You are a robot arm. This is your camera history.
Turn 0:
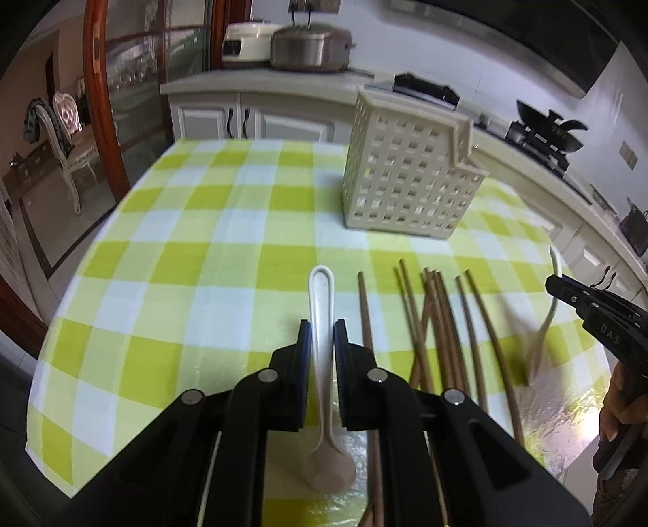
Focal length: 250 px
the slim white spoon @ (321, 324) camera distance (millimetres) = 130
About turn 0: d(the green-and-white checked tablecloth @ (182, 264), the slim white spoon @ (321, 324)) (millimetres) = 173
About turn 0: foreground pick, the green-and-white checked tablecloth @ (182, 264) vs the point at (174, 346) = point at (174, 346)
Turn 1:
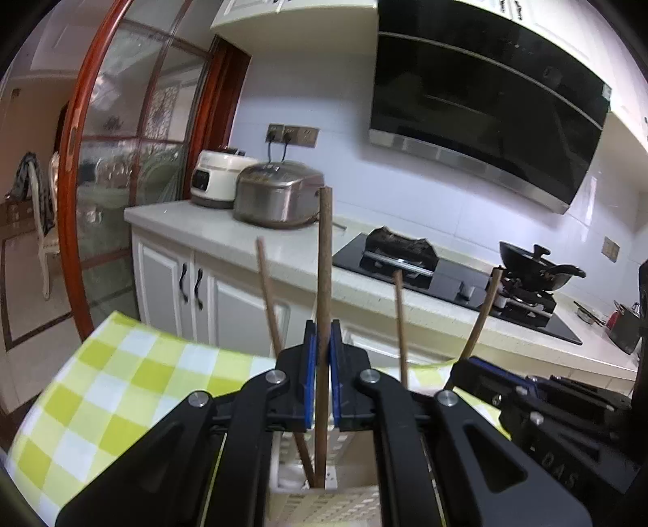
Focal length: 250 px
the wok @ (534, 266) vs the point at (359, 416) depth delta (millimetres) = 464
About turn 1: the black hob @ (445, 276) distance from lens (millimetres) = 679
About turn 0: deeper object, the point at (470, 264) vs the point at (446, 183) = point at (470, 264)
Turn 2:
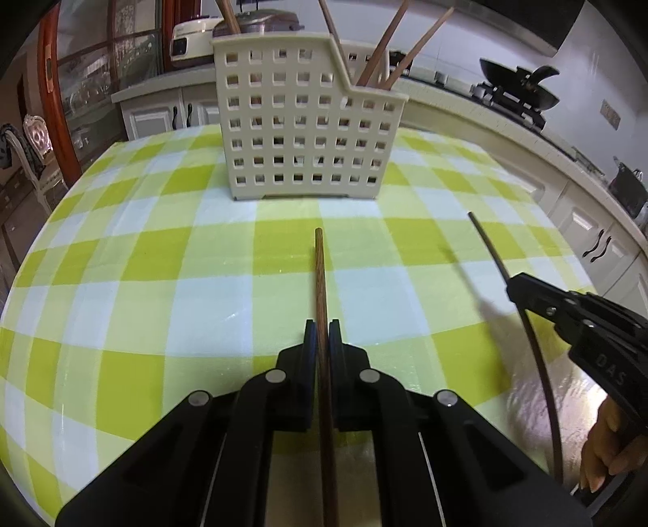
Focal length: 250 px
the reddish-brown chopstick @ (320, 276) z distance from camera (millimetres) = 166
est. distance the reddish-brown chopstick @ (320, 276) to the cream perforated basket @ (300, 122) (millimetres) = 119
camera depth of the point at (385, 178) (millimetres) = 271
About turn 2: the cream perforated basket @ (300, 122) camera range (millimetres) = 170
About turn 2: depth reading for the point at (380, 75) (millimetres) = 182
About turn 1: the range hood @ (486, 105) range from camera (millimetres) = 571
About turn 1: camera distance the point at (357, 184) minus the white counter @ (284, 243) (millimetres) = 354
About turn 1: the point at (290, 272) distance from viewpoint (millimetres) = 523
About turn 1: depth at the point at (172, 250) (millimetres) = 662
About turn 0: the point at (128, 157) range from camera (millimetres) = 769
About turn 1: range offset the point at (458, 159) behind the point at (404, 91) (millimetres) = 103
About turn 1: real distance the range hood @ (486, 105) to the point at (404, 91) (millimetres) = 291
